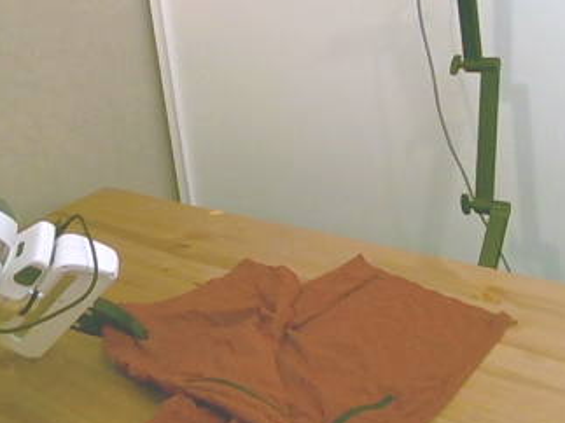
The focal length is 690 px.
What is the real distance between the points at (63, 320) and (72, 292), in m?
0.05
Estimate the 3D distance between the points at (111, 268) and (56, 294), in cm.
8.0
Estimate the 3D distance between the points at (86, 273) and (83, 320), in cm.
9.5
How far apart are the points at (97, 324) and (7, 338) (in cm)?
11.0
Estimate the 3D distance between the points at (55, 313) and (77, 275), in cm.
7.5
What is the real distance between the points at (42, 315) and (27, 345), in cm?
6.2
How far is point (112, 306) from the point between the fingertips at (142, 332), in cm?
5.9
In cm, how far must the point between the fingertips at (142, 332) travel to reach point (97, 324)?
6.6
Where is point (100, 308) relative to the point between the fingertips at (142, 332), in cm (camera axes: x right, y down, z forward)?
-4.7, -4.4, -4.4
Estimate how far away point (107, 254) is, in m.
0.80
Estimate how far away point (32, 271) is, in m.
0.76
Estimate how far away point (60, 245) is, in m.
0.79
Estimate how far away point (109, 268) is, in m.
0.79
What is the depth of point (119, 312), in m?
0.87
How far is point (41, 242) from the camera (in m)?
0.77
